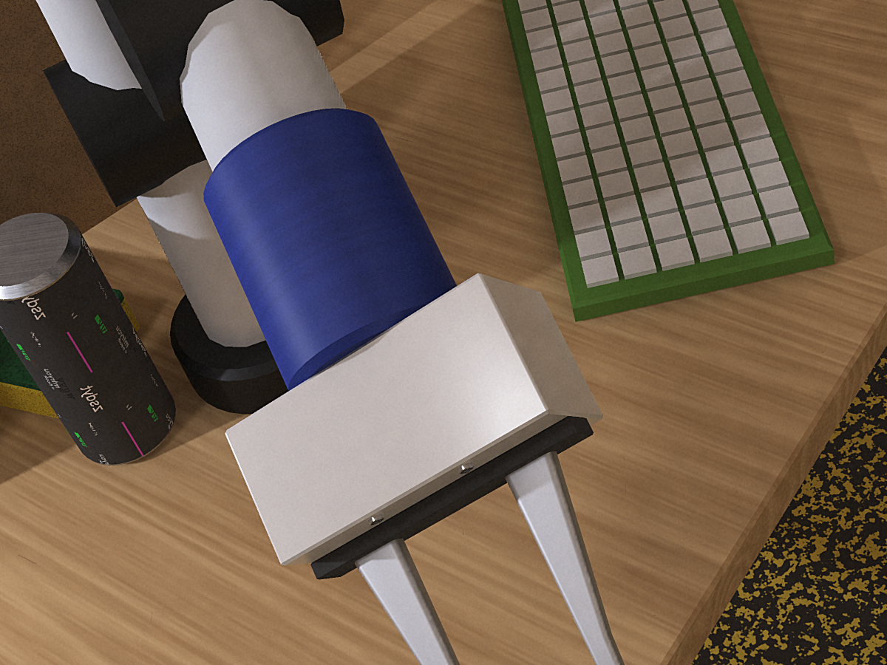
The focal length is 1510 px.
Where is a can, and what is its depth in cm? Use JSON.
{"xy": [79, 341], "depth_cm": 68.7}
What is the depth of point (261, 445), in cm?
47.6
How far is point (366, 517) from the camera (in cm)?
45.9
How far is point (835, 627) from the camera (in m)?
1.341
